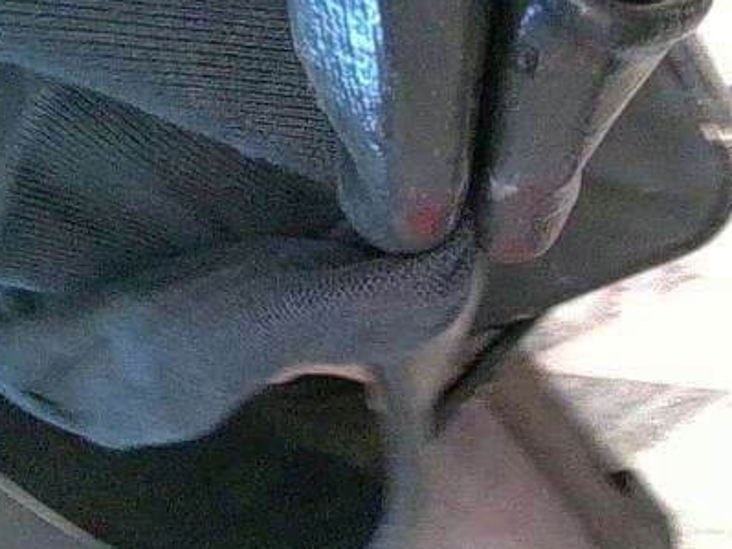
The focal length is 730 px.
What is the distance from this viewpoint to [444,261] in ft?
0.296

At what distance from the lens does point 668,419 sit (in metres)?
0.918

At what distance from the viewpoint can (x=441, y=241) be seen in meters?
0.089

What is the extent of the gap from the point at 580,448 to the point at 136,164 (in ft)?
3.188

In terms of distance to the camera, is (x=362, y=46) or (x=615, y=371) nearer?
(x=362, y=46)

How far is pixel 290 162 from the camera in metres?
0.097

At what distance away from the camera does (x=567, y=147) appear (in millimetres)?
68

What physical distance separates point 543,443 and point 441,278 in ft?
2.604

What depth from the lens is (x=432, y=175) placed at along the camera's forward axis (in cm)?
7.2

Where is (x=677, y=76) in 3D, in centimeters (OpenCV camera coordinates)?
(15.6, -9.9, 35.4)

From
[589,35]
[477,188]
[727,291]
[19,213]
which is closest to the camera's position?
[589,35]

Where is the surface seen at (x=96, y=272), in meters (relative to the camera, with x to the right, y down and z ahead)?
(-0.049, 0.000, 0.137)

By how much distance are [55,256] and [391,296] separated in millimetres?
74

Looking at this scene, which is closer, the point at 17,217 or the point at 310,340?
the point at 310,340

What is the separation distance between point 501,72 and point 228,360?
0.065 m

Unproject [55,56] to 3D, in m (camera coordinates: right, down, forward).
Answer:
(-0.039, -0.028, 0.096)

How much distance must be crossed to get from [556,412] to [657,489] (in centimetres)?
18.4

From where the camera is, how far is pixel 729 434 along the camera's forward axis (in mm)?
895

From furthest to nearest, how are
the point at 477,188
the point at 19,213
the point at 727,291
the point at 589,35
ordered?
the point at 727,291
the point at 19,213
the point at 477,188
the point at 589,35

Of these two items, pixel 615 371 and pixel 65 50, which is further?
pixel 615 371

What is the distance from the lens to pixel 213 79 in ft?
0.300

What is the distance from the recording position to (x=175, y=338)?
0.380 feet

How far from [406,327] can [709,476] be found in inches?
39.17
